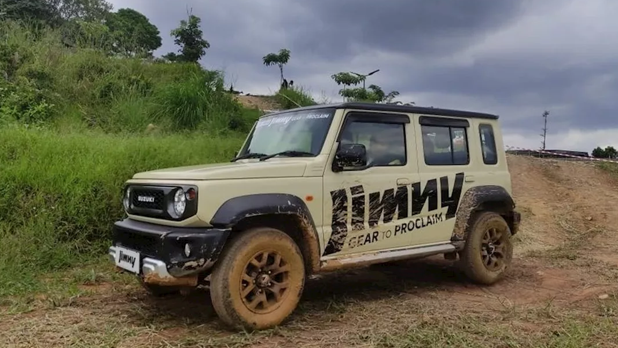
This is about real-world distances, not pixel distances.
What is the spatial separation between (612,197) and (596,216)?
49.0 inches

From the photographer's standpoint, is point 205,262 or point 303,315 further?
point 303,315

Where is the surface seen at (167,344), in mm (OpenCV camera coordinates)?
(-976, 1178, 3492)

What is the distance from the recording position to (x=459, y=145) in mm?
5405

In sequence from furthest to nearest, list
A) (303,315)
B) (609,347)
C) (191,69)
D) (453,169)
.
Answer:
(191,69) → (453,169) → (303,315) → (609,347)

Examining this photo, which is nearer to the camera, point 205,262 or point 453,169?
point 205,262

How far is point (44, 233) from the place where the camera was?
18.7ft

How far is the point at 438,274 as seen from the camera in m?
6.08

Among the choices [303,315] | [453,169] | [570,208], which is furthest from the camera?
[570,208]

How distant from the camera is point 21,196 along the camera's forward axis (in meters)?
5.90

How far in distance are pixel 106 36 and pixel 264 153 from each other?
11.1 m

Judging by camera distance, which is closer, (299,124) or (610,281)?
(299,124)

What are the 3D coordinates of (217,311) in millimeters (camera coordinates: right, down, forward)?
(-656, 993, 3646)

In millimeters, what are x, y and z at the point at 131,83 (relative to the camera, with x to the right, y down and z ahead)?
(-4063, -2073, 11732)

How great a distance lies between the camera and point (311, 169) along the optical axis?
414cm

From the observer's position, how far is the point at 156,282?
368 centimetres

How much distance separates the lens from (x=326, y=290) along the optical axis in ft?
17.1

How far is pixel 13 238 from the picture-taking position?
212 inches

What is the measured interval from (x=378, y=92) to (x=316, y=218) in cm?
1247

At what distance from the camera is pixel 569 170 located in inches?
499

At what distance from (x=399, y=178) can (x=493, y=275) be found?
1790 millimetres

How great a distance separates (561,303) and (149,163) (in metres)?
5.34

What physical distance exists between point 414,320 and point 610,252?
16.8 feet
